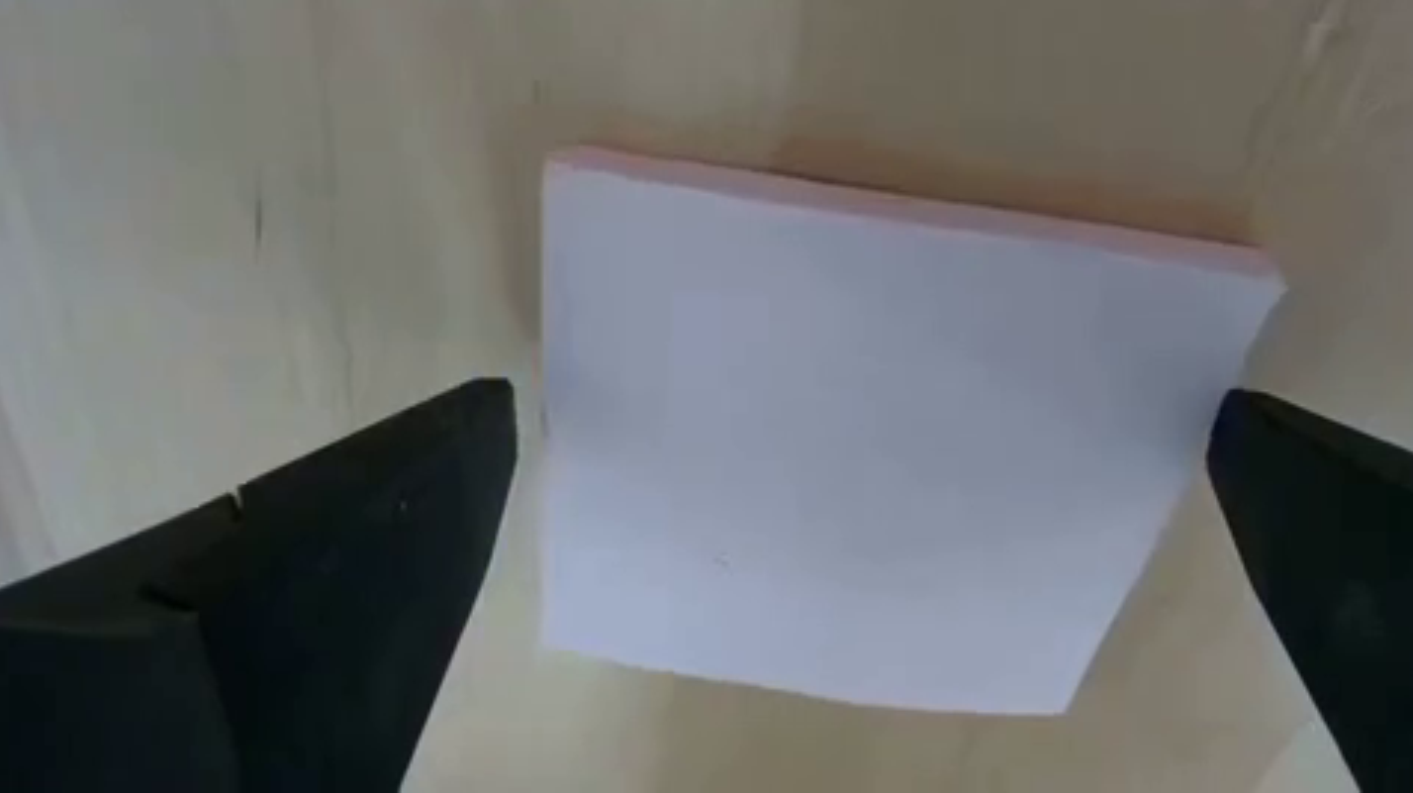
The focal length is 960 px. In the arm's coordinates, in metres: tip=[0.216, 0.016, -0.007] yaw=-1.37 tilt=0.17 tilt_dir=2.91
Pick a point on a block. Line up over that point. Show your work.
Block: pixel (892, 438)
Spot straight below the gripper: (866, 413)
Error right in the image ≈ 0.003 m
Error up in the image ≈ -0.004 m
Image right, in the arm's axes = (cos(yaw), sin(yaw)) = (cos(-1.37), sin(-1.37)) = (0.199, -0.980)
Image up, in the arm's axes = (-sin(yaw), cos(yaw)) = (0.980, 0.199)
Move = error right × image right + error up × image up = 0.003 × (0.199, -0.980) + (-0.004) × (0.980, 0.199) = (-0.003, -0.004) m
Goal = tip + move = (0.216, 0.016) + (-0.003, -0.004) = (0.213, 0.012) m
Distance to move = √((-0.003)² + (-0.004)²) = 0.005 m
Lined up already (within 0.02 m)? 0.005 < 0.02, so yes
